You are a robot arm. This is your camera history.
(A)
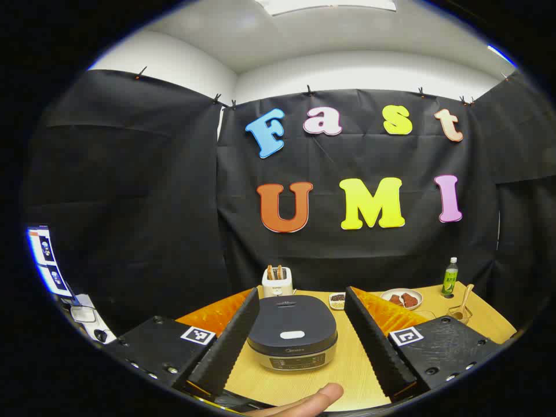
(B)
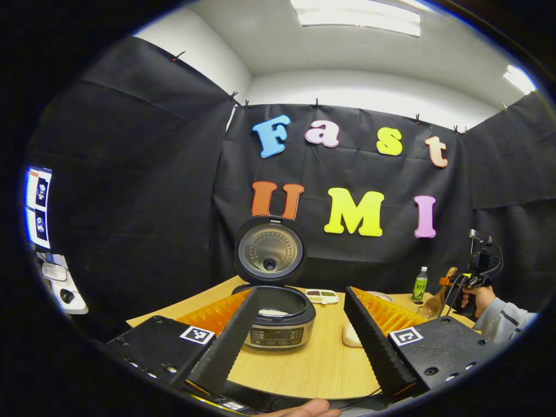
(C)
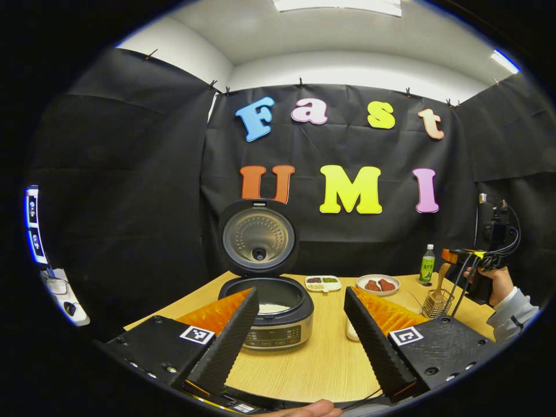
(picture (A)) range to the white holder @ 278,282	66.0 centimetres
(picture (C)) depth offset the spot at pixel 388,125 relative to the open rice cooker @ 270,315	57.3 centimetres
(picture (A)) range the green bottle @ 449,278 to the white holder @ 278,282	74.4 centimetres
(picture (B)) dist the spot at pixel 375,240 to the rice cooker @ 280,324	82.9 centimetres
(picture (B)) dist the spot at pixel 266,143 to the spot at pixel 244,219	57.7 centimetres
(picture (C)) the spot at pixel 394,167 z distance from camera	87.6 centimetres
